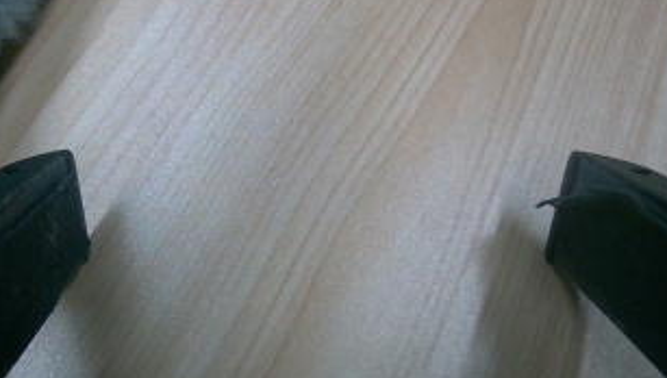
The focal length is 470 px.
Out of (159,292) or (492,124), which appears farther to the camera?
(492,124)

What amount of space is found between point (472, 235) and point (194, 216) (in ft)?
0.190

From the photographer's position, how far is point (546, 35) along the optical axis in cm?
12.2

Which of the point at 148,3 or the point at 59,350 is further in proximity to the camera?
the point at 148,3

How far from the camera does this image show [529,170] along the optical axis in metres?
0.108

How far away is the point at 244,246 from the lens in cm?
9.5

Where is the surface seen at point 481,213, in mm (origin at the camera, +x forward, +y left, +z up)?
(103, -31, -5)

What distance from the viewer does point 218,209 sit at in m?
0.097

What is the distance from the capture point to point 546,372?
3.65 inches

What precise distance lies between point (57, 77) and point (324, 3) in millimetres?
68

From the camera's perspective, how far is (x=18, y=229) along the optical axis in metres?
0.061

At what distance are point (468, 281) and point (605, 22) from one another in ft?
0.259

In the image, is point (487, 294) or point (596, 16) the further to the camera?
point (596, 16)

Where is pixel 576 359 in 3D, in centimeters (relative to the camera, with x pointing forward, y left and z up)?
(9.4, -4.5, -3.2)

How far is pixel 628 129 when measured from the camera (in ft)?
0.376

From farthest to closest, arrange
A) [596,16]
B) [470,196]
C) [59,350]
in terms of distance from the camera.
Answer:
[596,16]
[470,196]
[59,350]

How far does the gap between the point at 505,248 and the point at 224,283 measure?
0.057m

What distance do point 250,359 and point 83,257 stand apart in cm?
3.8

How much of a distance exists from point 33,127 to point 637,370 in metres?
0.133

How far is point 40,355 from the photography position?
8.3 centimetres

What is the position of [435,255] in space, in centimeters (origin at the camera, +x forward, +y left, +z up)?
(9.9, -2.0, -1.3)

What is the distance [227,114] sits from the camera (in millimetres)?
105

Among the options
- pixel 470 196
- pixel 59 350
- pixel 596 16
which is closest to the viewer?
pixel 59 350
